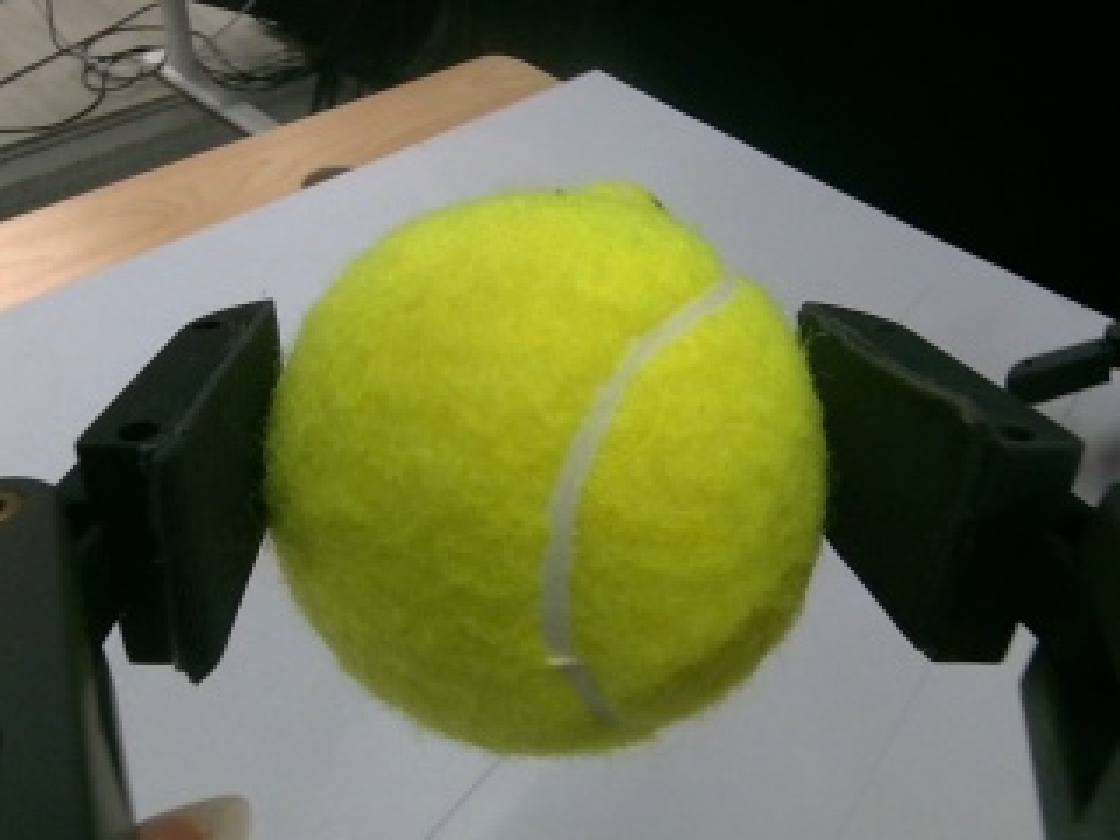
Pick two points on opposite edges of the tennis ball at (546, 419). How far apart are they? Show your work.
True span ≈ 5.5 cm
Edges: (546, 190), (546, 750)
Span in the image = 750 - 190 = 560 px
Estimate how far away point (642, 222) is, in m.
0.075
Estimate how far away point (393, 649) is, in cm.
6.7
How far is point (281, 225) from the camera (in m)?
0.424
